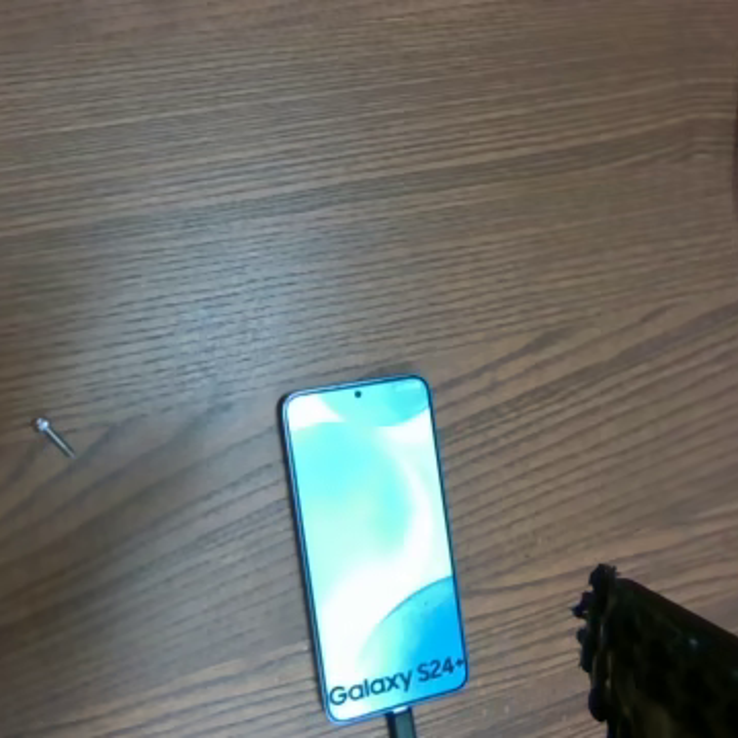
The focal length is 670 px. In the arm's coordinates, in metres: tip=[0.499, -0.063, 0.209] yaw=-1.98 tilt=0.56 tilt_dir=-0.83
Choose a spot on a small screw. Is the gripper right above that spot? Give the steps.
Small screw: at (48, 431)
Going straight down, the gripper lands at: (154, 467)
Gap right in the picture ≈ -0.046 m
Gap up in the picture ≈ 0.016 m
Picture right, in the arm's axes = (cos(yaw), sin(yaw)) = (cos(-1.98), sin(-1.98)) = (-0.398, -0.917)
Picture up, in the arm's axes = (-sin(yaw), cos(yaw)) = (0.917, -0.398)
Move = gap right × picture right + gap up × picture up = -0.046 × (-0.398, -0.917) + 0.016 × (0.917, -0.398) = (0.033, 0.036) m
New position = tip + move = (0.499, -0.063) + (0.033, 0.036) = (0.532, -0.027) m
Distance to move = √(0.033² + 0.036²) = 0.049 m
Lined up (within 0.02 m)? 0.049 ≥ 0.02, so no
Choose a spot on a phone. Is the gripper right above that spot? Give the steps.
Phone: at (357, 427)
Going straight down, the gripper lands at: (154, 467)
Gap right in the picture ≈ 0.094 m
Gap up in the picture ≈ 0.018 m
Picture right, in the arm's axes = (cos(yaw), sin(yaw)) = (cos(-1.98), sin(-1.98)) = (-0.398, -0.917)
Picture up, in the arm's axes = (-sin(yaw), cos(yaw)) = (0.917, -0.398)
Move = gap right × picture right + gap up × picture up = 0.094 × (-0.398, -0.917) + 0.018 × (0.917, -0.398) = (-0.021, -0.093) m
New position = tip + move = (0.499, -0.063) + (-0.021, -0.093) = (0.478, -0.156) m
Distance to move = √((-0.021)² + (-0.093)²) = 0.095 m
Lined up (within 0.02 m)? 0.095 ≥ 0.02, so no
